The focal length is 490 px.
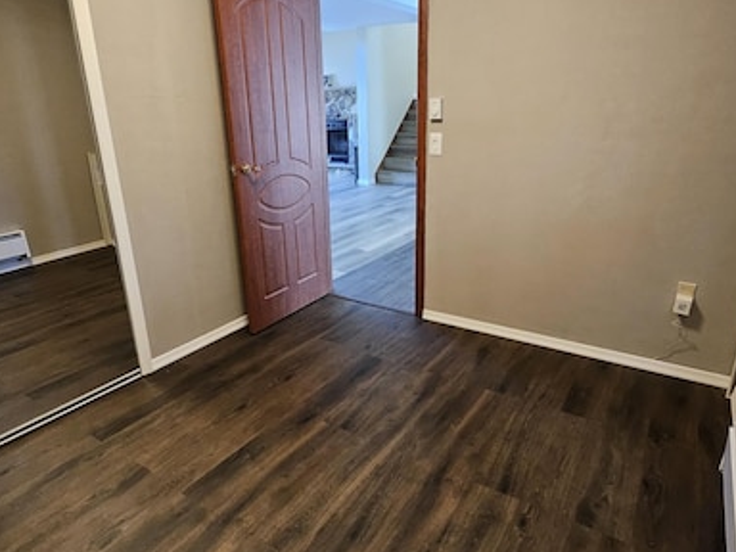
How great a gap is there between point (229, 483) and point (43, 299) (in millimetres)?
1772

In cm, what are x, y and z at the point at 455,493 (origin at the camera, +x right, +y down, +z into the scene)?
(31, 76, 168)

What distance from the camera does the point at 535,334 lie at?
8.81 ft

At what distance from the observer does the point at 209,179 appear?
8.62 feet

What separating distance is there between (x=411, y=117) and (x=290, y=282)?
20.1ft

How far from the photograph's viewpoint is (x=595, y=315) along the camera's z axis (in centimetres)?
248

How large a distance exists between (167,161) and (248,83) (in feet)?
1.91

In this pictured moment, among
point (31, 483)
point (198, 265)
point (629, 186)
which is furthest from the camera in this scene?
point (198, 265)

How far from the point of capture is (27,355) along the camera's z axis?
2572 millimetres

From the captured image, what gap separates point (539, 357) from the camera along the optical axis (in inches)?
101

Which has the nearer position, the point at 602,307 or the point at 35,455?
the point at 35,455

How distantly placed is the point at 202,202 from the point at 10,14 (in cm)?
109

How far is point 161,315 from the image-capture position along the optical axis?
253cm

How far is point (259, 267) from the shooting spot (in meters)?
2.85

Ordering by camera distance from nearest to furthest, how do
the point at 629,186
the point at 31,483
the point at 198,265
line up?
the point at 31,483
the point at 629,186
the point at 198,265

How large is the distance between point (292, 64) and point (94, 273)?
158 cm

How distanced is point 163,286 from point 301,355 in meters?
0.79

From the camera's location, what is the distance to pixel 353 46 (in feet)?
25.1

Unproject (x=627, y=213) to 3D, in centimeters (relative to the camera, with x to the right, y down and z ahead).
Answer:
(124, -30, 225)

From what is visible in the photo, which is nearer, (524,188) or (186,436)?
(186,436)

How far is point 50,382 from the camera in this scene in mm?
2396

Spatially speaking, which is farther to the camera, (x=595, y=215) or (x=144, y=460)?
(x=595, y=215)

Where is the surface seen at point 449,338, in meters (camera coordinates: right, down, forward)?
(0.48, 0.36, 2.79)
